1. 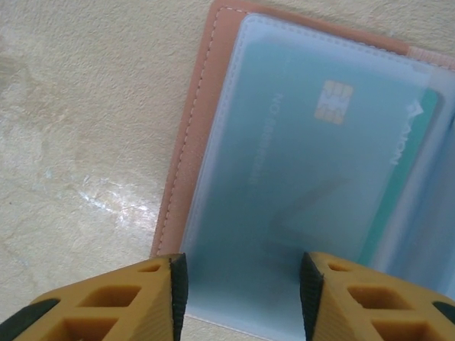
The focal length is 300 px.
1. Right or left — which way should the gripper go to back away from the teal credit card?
left
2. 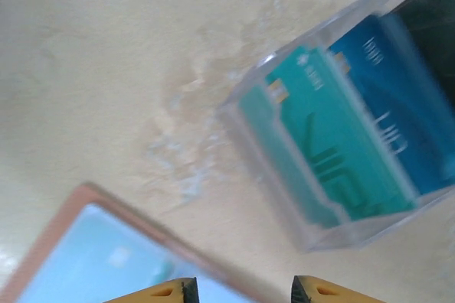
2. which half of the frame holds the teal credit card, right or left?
right
